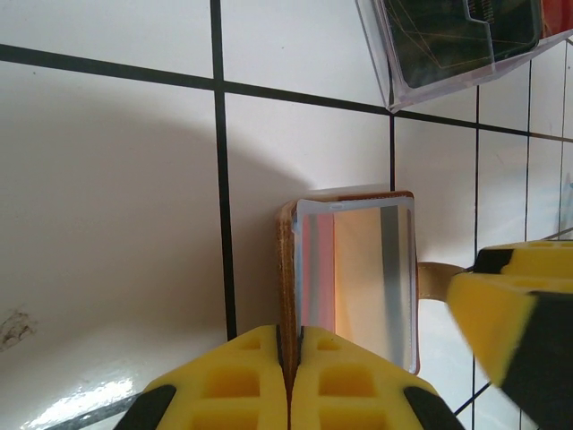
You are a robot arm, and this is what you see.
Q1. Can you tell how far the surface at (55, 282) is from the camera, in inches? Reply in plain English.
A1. The range from the camera to the surface at (55, 282) is 3.8 inches.

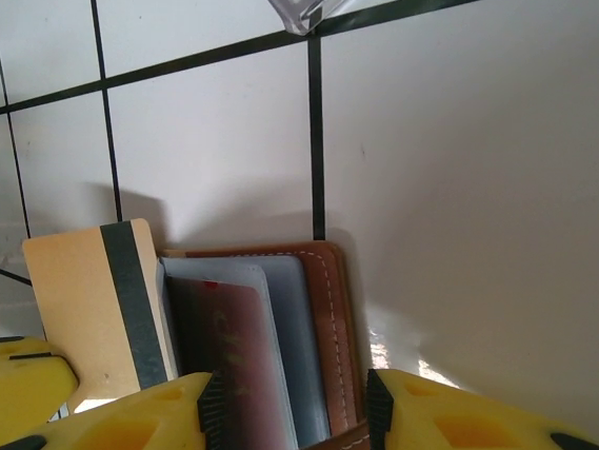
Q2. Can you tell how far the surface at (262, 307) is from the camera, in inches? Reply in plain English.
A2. The range from the camera to the surface at (262, 307) is 4.5 inches.

